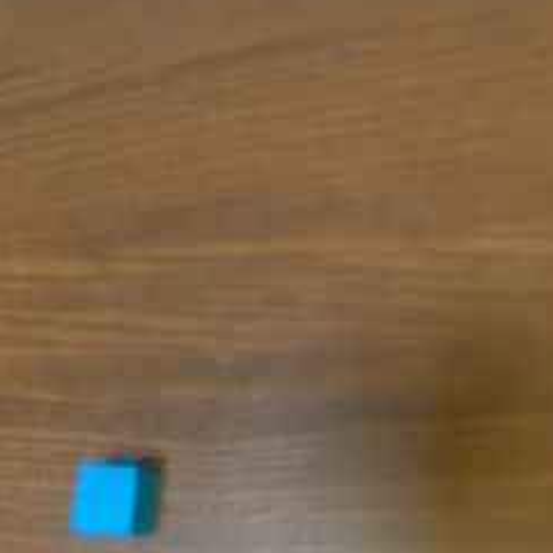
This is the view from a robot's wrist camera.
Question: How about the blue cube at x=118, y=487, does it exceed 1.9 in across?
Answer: Nope.

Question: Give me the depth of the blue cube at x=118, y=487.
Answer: Around 11.8 in.

